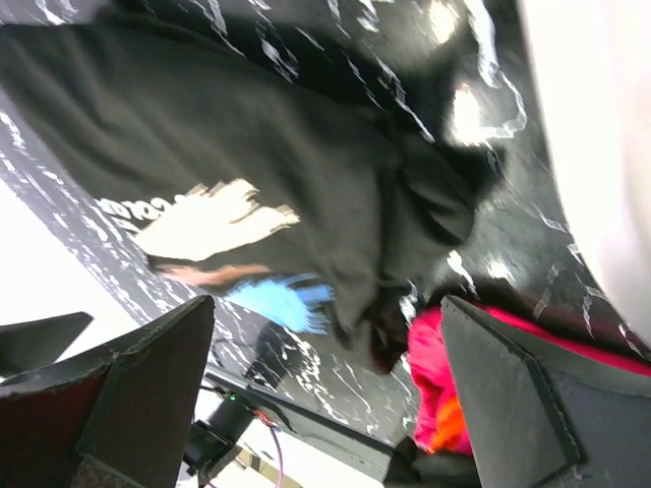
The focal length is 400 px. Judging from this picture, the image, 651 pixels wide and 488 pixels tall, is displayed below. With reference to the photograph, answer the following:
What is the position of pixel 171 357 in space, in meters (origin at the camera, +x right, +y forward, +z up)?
(-0.043, 0.108, -0.030)

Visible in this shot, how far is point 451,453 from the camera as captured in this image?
0.716 ft

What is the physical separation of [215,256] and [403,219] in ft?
0.443

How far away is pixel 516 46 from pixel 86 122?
0.202m

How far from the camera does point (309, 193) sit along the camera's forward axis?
17.2 centimetres

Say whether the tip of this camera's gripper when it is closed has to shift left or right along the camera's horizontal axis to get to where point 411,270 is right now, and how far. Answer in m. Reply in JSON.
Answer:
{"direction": "right", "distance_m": 0.040}

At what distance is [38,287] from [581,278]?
2.673 ft

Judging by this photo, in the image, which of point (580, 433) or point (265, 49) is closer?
point (580, 433)

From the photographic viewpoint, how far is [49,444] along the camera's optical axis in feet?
0.204

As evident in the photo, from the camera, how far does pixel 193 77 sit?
17.0cm

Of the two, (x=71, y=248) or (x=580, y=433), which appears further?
(x=71, y=248)

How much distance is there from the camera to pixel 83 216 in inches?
20.11

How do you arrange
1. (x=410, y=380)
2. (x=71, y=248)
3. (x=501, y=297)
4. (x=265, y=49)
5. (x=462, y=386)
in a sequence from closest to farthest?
1. (x=462, y=386)
2. (x=265, y=49)
3. (x=501, y=297)
4. (x=410, y=380)
5. (x=71, y=248)

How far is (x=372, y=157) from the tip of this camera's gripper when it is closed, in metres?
0.055

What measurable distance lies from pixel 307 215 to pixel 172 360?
0.092m

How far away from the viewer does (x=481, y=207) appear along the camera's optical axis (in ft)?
0.572

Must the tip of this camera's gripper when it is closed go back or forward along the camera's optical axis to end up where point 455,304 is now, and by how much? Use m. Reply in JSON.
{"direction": "back", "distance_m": 0.019}

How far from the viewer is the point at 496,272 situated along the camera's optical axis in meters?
0.195

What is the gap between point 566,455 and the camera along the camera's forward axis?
0.069 m

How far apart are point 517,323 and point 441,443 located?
0.308 ft

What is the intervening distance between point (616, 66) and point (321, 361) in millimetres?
342

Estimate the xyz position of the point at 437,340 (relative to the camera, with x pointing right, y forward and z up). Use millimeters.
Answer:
(64, 233, -54)

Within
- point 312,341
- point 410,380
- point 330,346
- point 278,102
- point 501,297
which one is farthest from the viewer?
point 410,380

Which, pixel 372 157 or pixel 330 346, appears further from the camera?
pixel 330 346

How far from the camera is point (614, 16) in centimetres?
10.8

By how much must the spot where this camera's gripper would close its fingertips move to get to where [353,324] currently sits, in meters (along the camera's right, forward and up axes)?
(0.014, 0.053, -0.019)

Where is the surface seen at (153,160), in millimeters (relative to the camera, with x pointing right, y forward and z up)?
(-94, 211, 47)
